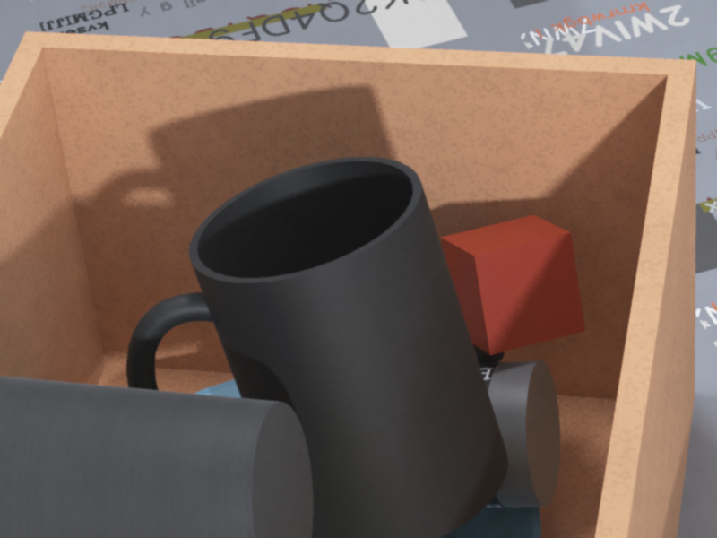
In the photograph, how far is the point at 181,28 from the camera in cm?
129.5

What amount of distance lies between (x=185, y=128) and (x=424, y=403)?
0.198 m

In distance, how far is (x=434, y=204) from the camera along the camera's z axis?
1.012m

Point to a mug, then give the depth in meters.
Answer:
(348, 343), 0.846 meters

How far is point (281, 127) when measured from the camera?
3.282 ft

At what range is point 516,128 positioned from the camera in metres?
0.979

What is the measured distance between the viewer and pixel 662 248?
876 millimetres

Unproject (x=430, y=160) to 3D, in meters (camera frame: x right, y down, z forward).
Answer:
(0.028, -0.042, 0.997)

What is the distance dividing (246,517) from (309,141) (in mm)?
243

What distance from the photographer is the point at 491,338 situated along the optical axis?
95.3 cm

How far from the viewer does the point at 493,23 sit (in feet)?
4.187

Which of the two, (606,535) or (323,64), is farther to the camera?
(323,64)

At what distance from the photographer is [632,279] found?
101.8 cm

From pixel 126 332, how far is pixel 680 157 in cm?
28.4

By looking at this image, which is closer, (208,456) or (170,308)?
(208,456)

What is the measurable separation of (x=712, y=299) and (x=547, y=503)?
179 mm

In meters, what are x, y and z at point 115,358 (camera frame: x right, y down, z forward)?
(-0.104, 0.038, 1.101)

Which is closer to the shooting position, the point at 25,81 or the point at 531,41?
the point at 25,81
